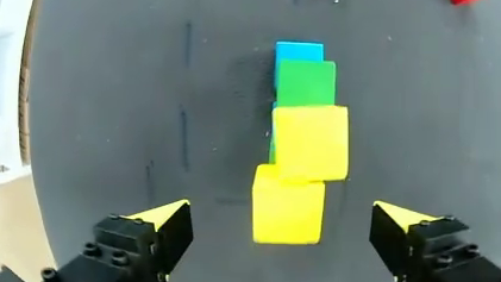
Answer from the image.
1. Jaw opening for the small yellow cube @ (310,132)? In inches, please.
1.2
